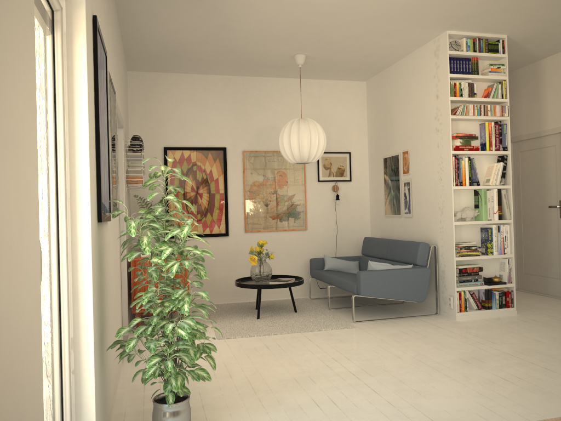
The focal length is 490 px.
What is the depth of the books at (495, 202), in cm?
511.1
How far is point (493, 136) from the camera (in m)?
5.099
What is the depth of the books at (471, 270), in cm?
500.6
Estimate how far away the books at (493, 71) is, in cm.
513.0
